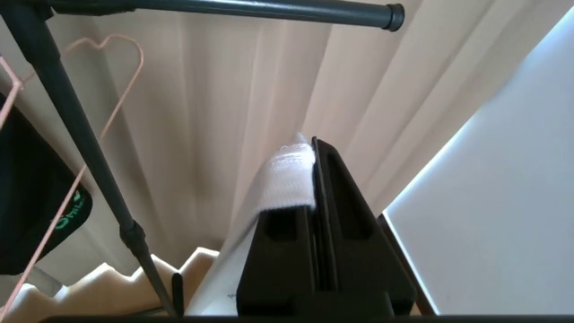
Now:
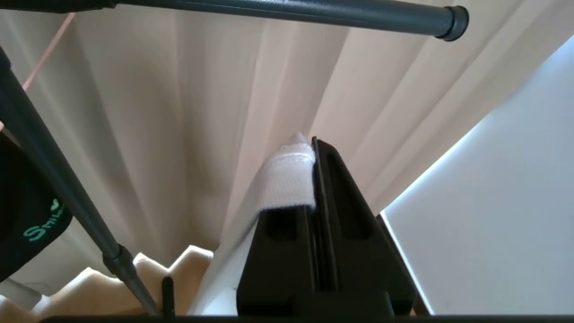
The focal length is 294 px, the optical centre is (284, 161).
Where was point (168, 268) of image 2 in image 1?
[178, 269]
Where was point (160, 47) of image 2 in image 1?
[169, 52]
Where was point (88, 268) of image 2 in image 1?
[104, 264]
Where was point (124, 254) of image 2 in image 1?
[138, 229]
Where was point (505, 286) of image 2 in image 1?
[502, 277]
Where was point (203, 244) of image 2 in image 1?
[210, 245]
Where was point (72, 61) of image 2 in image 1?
[94, 65]
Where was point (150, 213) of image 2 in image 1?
[160, 208]
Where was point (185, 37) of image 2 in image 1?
[189, 43]
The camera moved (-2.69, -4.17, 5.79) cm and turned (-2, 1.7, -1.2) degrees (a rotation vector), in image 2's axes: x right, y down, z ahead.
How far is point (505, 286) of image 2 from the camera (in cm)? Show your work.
In image 1: (502, 277)
Lens distortion: small
Corrected for the turn = (502, 277) rotated by (2, -1.7, 1.2) degrees = (484, 267)
Parallax in x = 484 - 505 = -21 px
Pixels from centre = 484 - 284 = 200 px
Depth = (focal length × move right - pixels from centre × move ahead) / parallax = (294 × (-2.69) - 200 × 5.79) / (-21) = (-790.86 - 1158) / (-21) = -1948.86 / (-21) = 92.8 cm
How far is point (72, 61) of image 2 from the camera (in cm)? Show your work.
In image 1: (94, 65)
Lens distortion: small
Corrected for the turn = (94, 65) rotated by (2, -1.7, 1.2) degrees = (81, 47)
Parallax in y = 47 - 61 = -14 px
Pixels from centre = 47 - 161 = -114 px
Depth = (focal length × move down - pixels from centre × move ahead) / parallax = (294 × (-4.17) - (-114) × 5.79) / (-14) = (-1225.98 - (-660.06)) / (-14) = -565.92 / (-14) = 40.4 cm
